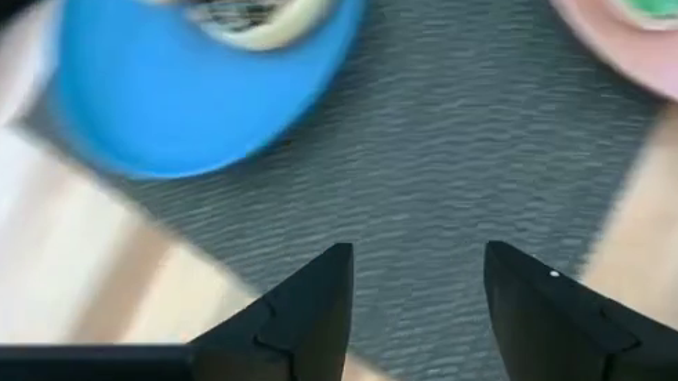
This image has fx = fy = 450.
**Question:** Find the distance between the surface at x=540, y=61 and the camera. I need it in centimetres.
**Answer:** 19.1

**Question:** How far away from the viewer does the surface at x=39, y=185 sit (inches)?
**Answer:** 11.0

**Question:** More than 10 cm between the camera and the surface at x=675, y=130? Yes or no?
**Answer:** Yes

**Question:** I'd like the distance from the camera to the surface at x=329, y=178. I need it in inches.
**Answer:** 8.5

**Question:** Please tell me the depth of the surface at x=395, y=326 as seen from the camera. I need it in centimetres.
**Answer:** 19.3

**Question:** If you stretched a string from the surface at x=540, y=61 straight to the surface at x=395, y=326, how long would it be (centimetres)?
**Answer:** 13.4

